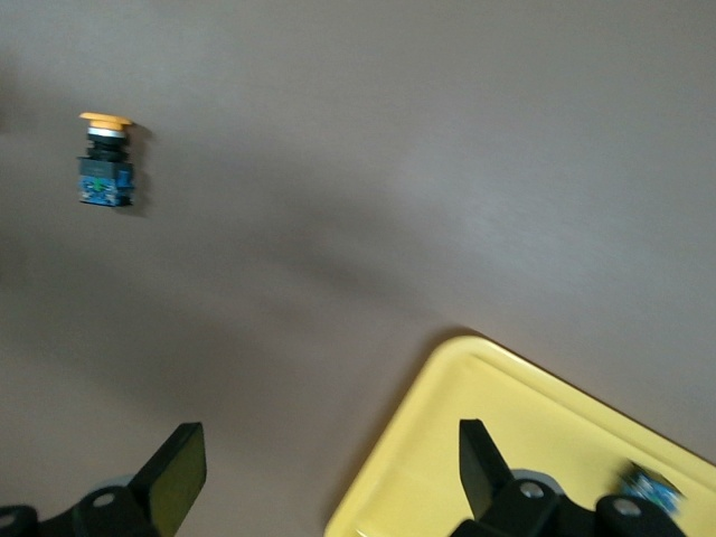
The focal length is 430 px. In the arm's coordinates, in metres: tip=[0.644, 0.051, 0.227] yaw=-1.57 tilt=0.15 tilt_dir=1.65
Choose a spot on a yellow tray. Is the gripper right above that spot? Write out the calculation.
Yellow tray: pixel (526, 415)
Where the gripper would land: (383, 304)
Error right in the picture ~ 0.127 m
Error up in the picture ~ -0.100 m
Picture right, in the arm's axes = (cos(yaw), sin(yaw)) = (cos(-1.57), sin(-1.57)) = (0.001, -1.000)
Picture up, in the arm's axes = (-sin(yaw), cos(yaw)) = (1.000, 0.001)
Move = error right * picture right + error up * picture up = 0.127 * (0.001, -1.000) + (-0.100) * (1.000, 0.001) = (-0.100, -0.127) m
Target = tip + move = (0.644, 0.051) + (-0.100, -0.127) = (0.544, -0.076) m
Distance to move = sqrt((-0.100)**2 + (-0.127)**2) = 0.162 m
Lined up (within 0.02 m)? 0.162 >= 0.02, so no
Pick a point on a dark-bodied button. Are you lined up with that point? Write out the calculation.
Dark-bodied button: pixel (647, 487)
Where the gripper would land: (383, 304)
Error right in the picture ~ 0.220 m
Error up in the picture ~ -0.147 m
Picture right, in the arm's axes = (cos(yaw), sin(yaw)) = (cos(-1.57), sin(-1.57)) = (0.001, -1.000)
Picture up, in the arm's axes = (-sin(yaw), cos(yaw)) = (1.000, 0.001)
Move = error right * picture right + error up * picture up = 0.220 * (0.001, -1.000) + (-0.147) * (1.000, 0.001) = (-0.147, -0.220) m
Target = tip + move = (0.644, 0.051) + (-0.147, -0.220) = (0.497, -0.169) m
Distance to move = sqrt((-0.147)**2 + (-0.220)**2) = 0.265 m
Lined up (within 0.02 m)? 0.265 >= 0.02, so no
